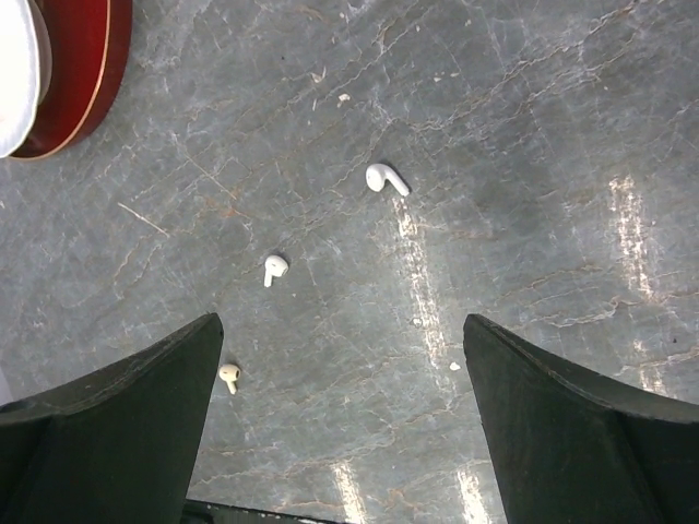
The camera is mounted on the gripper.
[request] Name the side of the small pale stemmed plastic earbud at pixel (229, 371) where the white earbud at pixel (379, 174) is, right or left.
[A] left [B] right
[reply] [B] right
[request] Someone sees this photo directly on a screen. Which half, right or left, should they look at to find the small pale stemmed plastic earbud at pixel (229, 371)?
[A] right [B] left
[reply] [B] left
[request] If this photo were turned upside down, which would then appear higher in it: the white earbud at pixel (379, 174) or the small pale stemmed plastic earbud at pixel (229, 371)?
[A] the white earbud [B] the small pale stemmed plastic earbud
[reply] [B] the small pale stemmed plastic earbud
